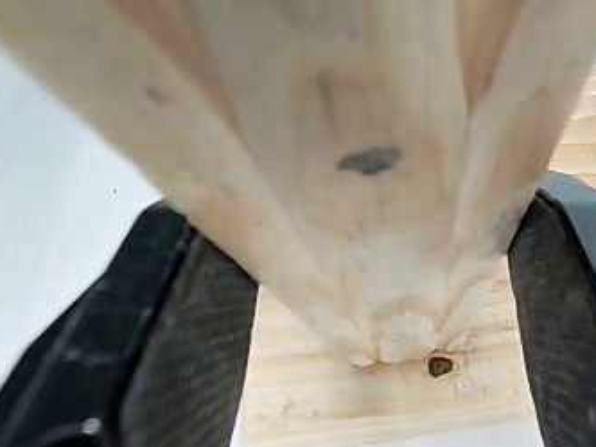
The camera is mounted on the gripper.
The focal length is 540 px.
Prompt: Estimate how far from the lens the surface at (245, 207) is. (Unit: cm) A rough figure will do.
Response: 6

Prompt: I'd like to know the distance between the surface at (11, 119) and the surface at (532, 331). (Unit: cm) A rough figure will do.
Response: 26

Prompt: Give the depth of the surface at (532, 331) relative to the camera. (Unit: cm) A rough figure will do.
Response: 8

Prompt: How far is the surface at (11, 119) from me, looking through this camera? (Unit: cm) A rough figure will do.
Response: 26

